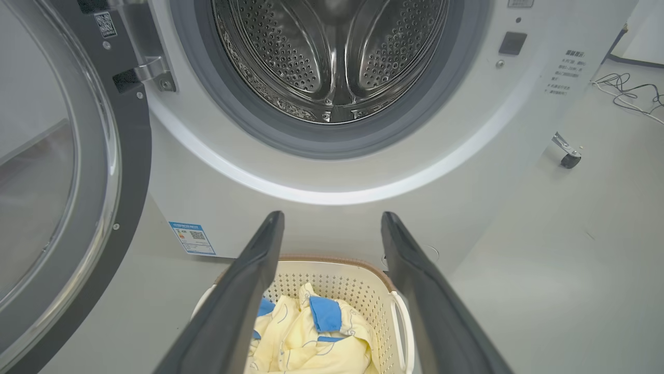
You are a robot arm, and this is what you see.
pixel (594,103) observed depth (cm): 137.6
pixel (541,190) distance from viewpoint (cm): 80.5
camera depth of pixel (87,136) (cm): 21.2
depth separation pixel (346,143) to pixel (595,350) (cm): 10.0
pixel (462,124) depth value (cm): 32.0
range to pixel (584,138) (cm): 107.3
